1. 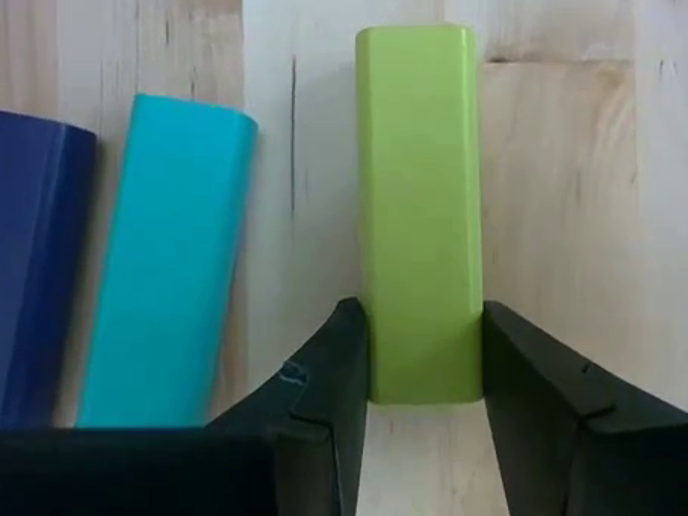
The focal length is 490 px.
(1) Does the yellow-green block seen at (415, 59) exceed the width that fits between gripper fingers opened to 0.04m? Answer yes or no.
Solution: No.
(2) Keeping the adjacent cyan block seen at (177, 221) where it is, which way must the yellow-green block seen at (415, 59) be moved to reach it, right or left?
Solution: Left.
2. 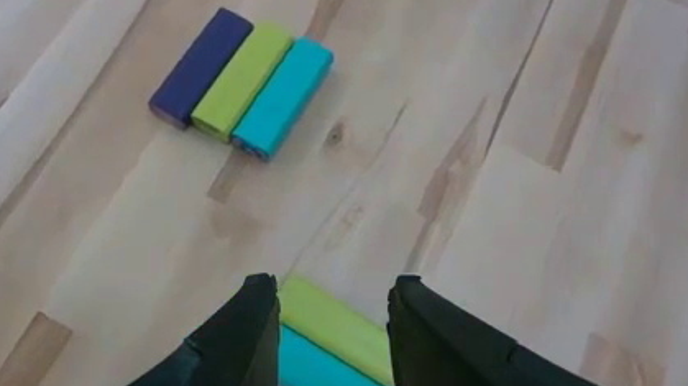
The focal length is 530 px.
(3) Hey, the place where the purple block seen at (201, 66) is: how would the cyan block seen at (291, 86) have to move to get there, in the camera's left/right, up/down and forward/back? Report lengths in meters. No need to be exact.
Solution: 0.05m to the left / 0.01m up / 0.00m forward.
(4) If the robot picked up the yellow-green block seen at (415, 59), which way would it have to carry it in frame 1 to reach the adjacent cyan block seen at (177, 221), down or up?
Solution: Down.
